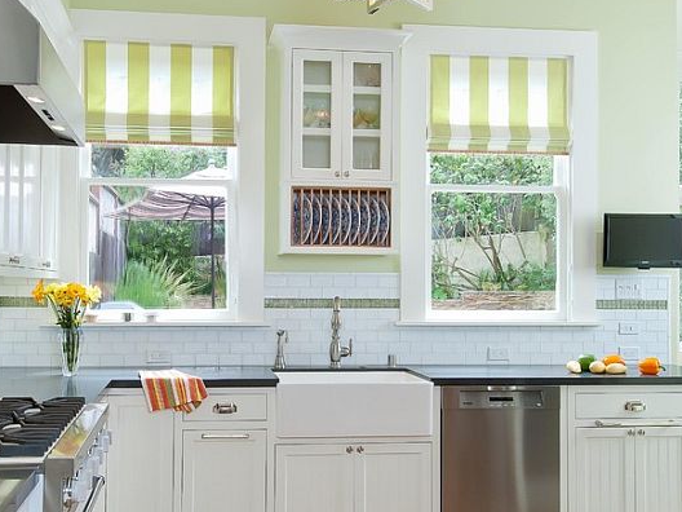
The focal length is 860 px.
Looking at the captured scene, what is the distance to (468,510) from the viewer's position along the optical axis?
3699mm

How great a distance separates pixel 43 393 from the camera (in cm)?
298

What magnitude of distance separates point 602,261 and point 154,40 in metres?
2.48

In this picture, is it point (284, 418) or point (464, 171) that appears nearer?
point (284, 418)

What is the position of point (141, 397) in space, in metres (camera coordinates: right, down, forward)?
(-0.83, 0.58, 3.50)

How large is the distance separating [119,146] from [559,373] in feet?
7.65

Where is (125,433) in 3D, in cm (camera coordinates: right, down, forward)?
(-88, 73, 347)

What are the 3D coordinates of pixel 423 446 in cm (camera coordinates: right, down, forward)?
(35, 81, 367)

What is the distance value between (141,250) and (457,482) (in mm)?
1837

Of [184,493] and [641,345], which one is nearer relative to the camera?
[184,493]

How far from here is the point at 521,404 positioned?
12.2 ft

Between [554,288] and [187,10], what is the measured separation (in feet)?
7.59

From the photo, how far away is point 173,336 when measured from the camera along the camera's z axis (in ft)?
13.4

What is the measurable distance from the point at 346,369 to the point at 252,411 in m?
0.63

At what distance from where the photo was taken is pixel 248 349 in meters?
4.14

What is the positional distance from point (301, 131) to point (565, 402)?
67.6 inches

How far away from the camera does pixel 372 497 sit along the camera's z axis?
3.64 meters

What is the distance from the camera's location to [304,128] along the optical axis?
161 inches

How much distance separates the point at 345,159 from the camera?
4.10m

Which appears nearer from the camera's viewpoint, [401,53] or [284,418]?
[284,418]

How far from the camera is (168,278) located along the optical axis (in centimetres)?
416
